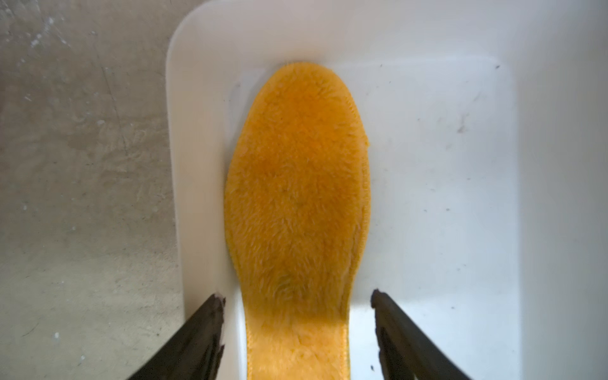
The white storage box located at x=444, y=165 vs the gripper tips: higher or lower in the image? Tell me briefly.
The white storage box located at x=444, y=165 is higher in the image.
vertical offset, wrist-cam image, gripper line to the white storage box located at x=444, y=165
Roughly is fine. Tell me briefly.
Shift 43 mm up to line up.
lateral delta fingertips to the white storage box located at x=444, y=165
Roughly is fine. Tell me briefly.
82 mm to the right, roughly.
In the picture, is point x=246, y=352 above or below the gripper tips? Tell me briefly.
Point x=246, y=352 appears below the gripper tips in the picture.
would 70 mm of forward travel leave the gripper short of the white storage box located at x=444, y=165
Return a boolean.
false
